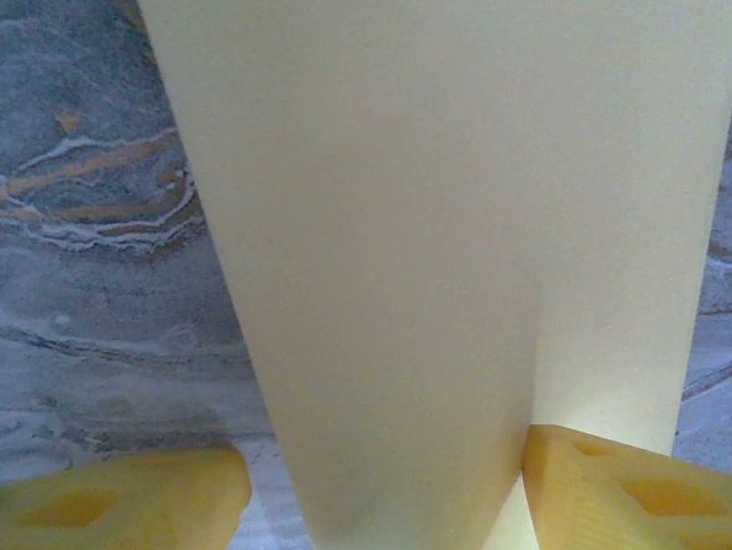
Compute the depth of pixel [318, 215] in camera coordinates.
~6.9 cm

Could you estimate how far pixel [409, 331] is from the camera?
~7.9 cm

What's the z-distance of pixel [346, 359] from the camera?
~7.9 cm

